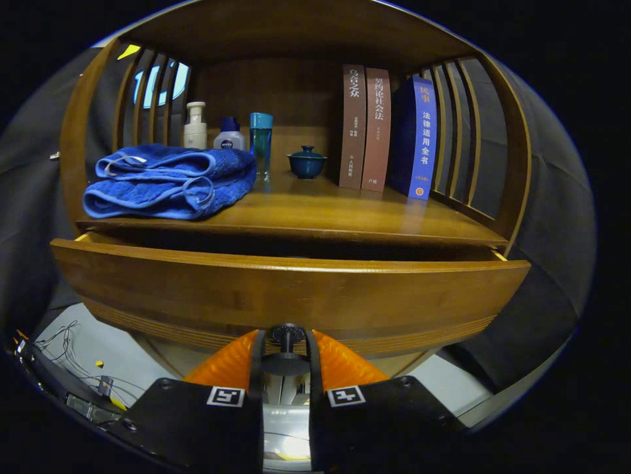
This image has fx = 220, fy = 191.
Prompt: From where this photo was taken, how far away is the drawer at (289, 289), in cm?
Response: About 11.7 cm

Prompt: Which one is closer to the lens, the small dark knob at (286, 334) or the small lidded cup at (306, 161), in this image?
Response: The small dark knob

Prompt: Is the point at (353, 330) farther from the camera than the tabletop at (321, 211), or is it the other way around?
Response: The tabletop at (321, 211)

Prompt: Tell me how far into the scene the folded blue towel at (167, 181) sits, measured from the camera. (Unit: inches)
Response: About 6.0 in

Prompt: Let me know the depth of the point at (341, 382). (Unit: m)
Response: About 0.075 m

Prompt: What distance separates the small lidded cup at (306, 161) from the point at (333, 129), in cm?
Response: About 16.7 cm

